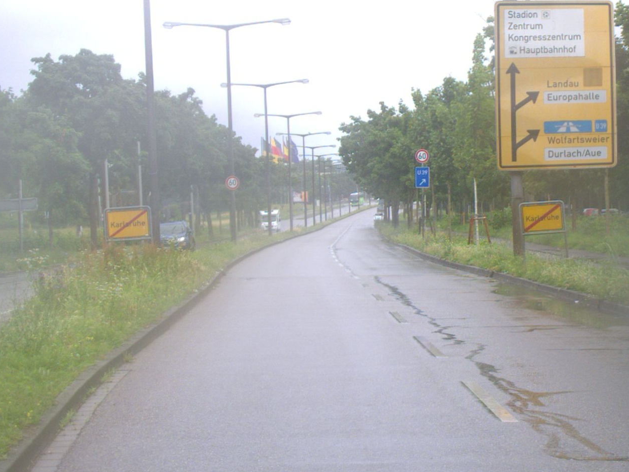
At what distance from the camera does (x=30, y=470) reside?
9.87 meters

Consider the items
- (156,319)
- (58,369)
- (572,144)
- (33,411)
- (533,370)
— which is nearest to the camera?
(33,411)

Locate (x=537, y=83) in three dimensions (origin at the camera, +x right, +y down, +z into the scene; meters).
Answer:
(5.65, -3.85, 43.68)

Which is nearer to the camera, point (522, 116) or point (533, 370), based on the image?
point (533, 370)

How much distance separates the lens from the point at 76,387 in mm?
13790

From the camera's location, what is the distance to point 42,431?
35.9 feet

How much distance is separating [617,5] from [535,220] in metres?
7.94

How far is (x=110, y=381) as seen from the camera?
15.0m

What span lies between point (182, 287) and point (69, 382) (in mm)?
15128

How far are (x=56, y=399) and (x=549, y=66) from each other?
32.7m

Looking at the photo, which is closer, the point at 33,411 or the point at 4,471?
the point at 4,471

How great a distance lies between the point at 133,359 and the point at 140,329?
211 cm

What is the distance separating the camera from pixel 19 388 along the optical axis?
13018 mm

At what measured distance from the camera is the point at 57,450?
10960 mm

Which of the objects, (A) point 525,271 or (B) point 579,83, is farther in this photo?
(B) point 579,83

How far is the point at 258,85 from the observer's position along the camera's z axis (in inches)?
1464

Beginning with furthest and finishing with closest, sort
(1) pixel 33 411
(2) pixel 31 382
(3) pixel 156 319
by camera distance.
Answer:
1. (3) pixel 156 319
2. (2) pixel 31 382
3. (1) pixel 33 411

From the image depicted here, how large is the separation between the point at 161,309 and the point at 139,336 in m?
4.19

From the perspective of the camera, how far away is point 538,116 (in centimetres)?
4362

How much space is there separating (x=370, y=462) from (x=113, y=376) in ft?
18.3

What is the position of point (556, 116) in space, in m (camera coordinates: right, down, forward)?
(6.12, -3.00, 43.52)

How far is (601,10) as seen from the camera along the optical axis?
43537 mm

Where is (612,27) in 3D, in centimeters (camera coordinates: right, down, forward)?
(754, -523, 4350)
